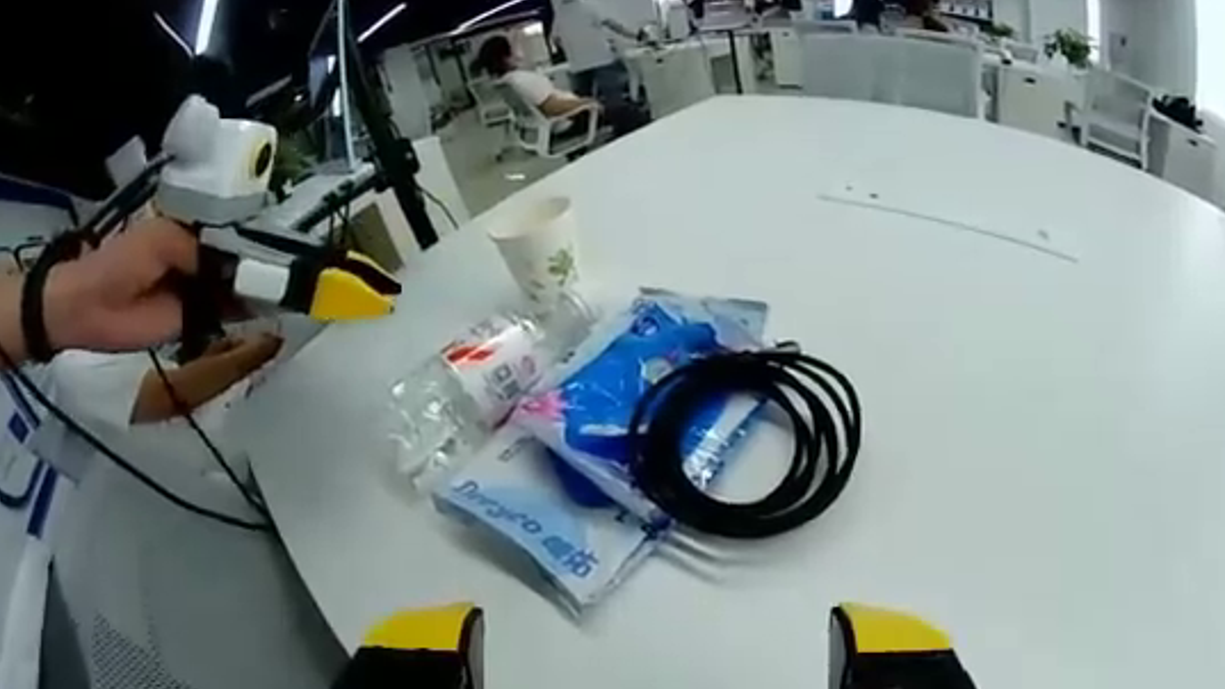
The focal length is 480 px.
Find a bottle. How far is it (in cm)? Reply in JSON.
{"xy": [466, 388], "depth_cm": 27.3}
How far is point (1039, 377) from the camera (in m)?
0.235
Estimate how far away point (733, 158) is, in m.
0.607
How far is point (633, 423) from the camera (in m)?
0.236
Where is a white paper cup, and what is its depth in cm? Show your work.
Location: (537, 240)
Edge pixels: (512, 270), (575, 234)
Span in the image = sqrt((575 - 512)**2 + (270 - 234)**2) = 73 px
Real span ~ 5.6 cm
Distance from the camera = focal length * real span / span in the image = 480 * 5.6 / 73 = 36.8 cm
